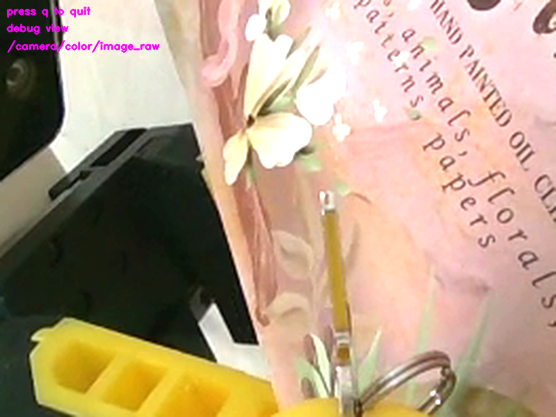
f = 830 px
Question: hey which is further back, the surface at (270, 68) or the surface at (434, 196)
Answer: the surface at (270, 68)

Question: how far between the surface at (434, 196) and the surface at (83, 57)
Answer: ~14.9 inches

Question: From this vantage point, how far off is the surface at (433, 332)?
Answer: ~4.2 inches

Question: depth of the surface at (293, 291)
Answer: ~5.1 inches

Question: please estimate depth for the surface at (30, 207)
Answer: ~8.1 inches

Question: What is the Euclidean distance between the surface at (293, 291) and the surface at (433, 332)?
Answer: ~1.2 inches

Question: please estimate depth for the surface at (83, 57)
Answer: ~17.9 inches

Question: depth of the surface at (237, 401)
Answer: ~5.7 inches

